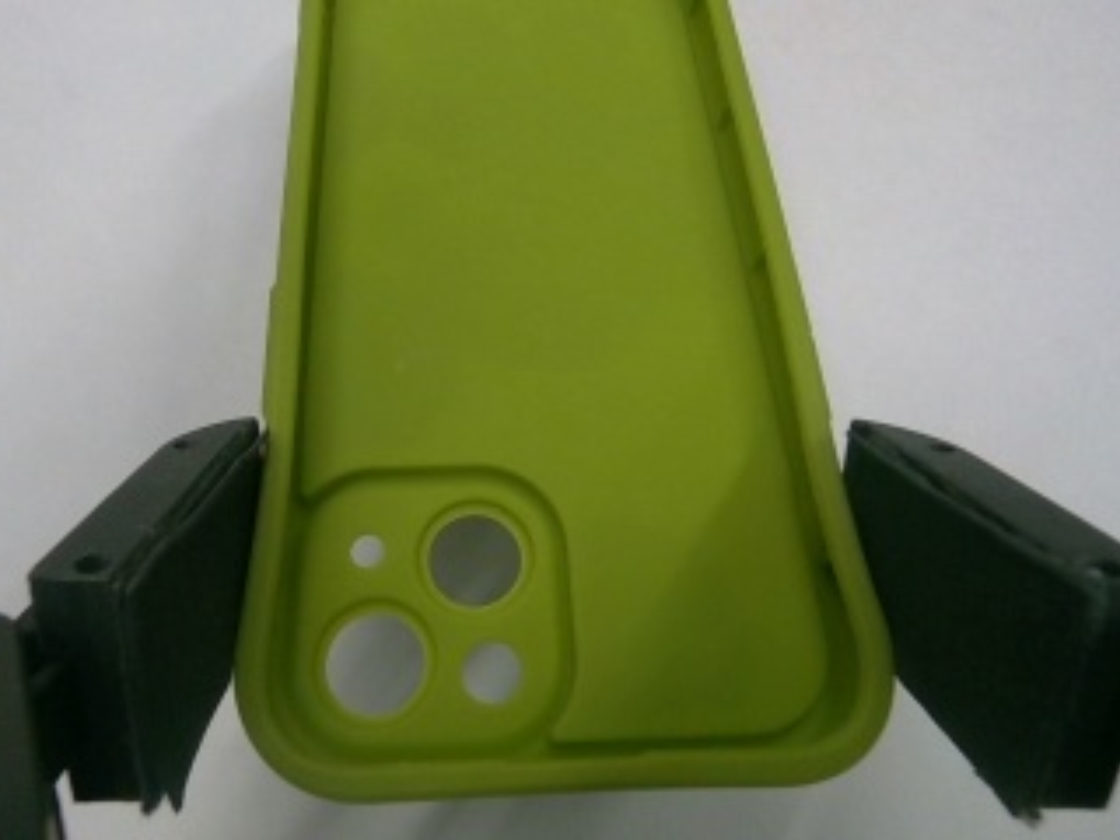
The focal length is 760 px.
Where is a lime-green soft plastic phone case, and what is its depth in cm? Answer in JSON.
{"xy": [565, 603], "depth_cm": 8.6}
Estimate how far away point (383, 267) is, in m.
0.103
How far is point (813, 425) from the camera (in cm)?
9.0
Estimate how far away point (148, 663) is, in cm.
6.4
